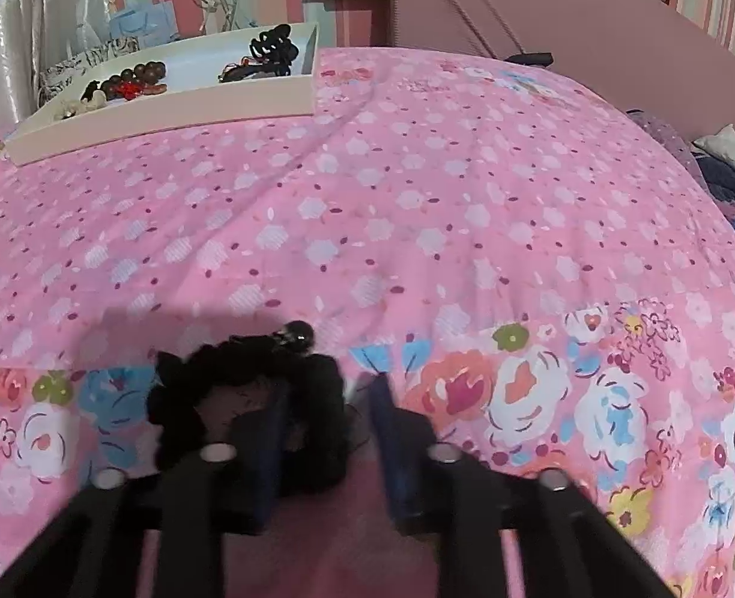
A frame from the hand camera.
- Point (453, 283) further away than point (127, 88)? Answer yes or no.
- No
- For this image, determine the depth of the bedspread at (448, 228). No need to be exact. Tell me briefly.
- Roughly 7 inches.
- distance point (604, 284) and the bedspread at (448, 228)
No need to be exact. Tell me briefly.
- Roughly 3 inches in a straight line.
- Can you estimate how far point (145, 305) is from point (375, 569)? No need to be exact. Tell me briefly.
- My estimate is 6 inches.
